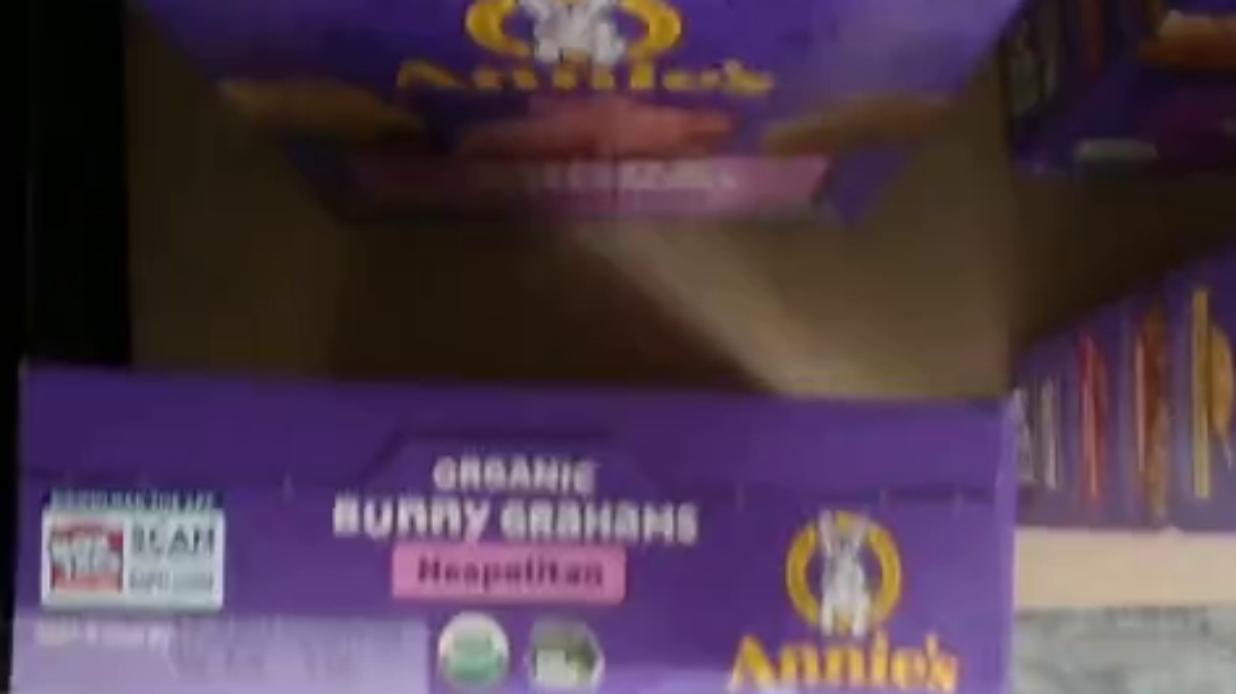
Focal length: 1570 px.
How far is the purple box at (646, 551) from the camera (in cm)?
21.4
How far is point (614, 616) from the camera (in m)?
0.213
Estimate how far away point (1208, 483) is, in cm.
26.8
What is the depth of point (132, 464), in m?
0.216
